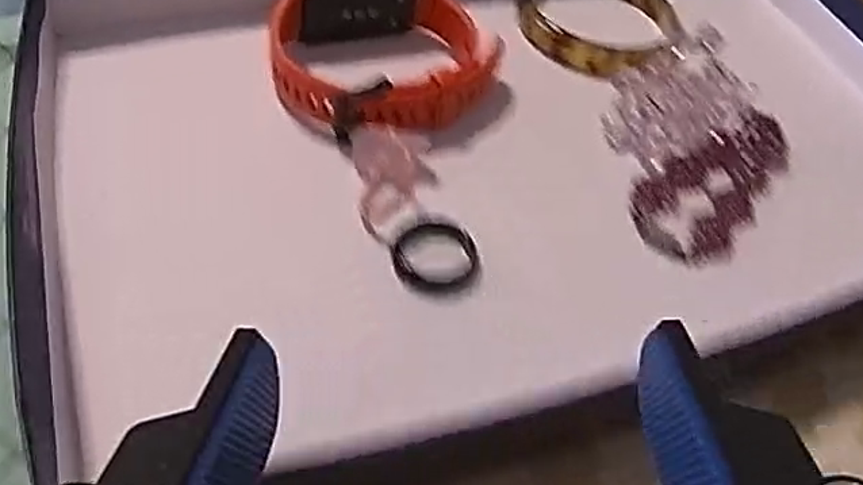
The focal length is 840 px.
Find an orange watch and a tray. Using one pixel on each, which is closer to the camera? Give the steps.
Orange watch: at (353, 2), depth ~ 27.1 cm
Tray: at (180, 215), depth ~ 21.6 cm
Compare the depths: 21.6 < 27.1
Answer: tray
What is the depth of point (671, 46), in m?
0.286
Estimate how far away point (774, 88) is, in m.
0.300
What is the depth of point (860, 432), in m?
0.191
